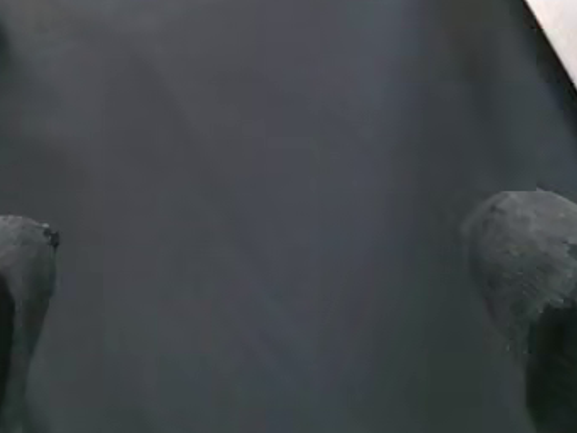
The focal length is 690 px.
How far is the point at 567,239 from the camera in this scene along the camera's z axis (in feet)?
0.276

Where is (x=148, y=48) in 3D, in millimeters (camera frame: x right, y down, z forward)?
(-74, -89, 353)

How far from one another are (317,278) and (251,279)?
2.6 cm

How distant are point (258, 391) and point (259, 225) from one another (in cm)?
7.1

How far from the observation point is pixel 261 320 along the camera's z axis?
10.45 inches

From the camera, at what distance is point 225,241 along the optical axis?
0.943 feet

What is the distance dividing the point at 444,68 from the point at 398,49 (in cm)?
2.4

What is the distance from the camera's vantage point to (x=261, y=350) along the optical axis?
0.258m

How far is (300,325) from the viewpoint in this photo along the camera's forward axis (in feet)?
0.867

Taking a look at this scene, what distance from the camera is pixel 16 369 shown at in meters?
0.082

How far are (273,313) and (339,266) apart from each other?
0.033 m

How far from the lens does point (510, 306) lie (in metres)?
0.093

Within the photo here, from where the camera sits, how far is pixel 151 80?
1.114 feet

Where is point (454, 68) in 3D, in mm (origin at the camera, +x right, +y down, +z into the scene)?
(78, -71, 336)

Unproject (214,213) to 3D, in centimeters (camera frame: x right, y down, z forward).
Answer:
(-3.2, -0.1, 29.5)

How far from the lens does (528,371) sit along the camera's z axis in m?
0.090
